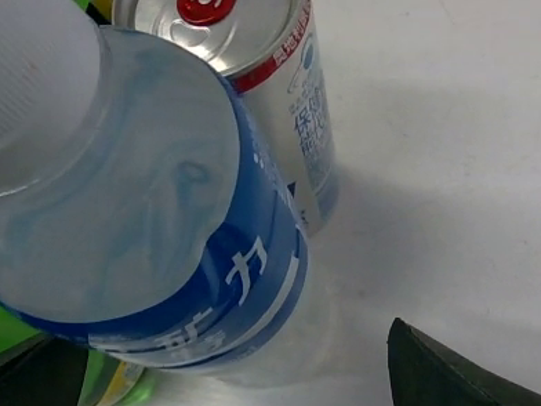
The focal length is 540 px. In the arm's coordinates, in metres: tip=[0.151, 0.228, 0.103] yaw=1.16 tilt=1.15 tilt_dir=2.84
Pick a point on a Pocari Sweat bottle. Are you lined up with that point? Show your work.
Pocari Sweat bottle: at (122, 207)
Going straight down, the gripper lands at: (234, 338)
Offset right in the image ≈ 0.003 m
Offset up in the image ≈ 0.009 m
Image right, in the arm's axes = (cos(yaw), sin(yaw)) = (cos(1.16), sin(1.16)) = (0.399, 0.917)
Image up, in the arm's axes = (-sin(yaw), cos(yaw)) = (-0.917, 0.399)
Move = offset right × image right + offset up × image up = 0.003 × (0.399, 0.917) + 0.009 × (-0.917, 0.399) = (-0.007, 0.006) m
New position = tip + move = (0.151, 0.228) + (-0.007, 0.006) = (0.144, 0.234) m
Distance to move = √((-0.007)² + 0.006²) = 0.009 m
Lined up (within 0.02 m)? 0.009 < 0.02, so yes
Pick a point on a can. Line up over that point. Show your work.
Can: at (232, 3)
Going straight down, the gripper lands at: (234, 338)
Offset right in the image ≈ 0.009 m
Offset up in the image ≈ 0.078 m
Image right, in the arm's axes = (cos(yaw), sin(yaw)) = (cos(1.16), sin(1.16)) = (0.399, 0.917)
Image up, in the arm's axes = (-sin(yaw), cos(yaw)) = (-0.917, 0.399)
Move = offset right × image right + offset up × image up = 0.009 × (0.399, 0.917) + 0.078 × (-0.917, 0.399) = (-0.068, 0.039) m
New position = tip + move = (0.151, 0.228) + (-0.068, 0.039) = (0.083, 0.267) m
Distance to move = √((-0.068)² + 0.039²) = 0.078 m
Lined up already (within 0.02 m)? 0.078 ≥ 0.02, so no
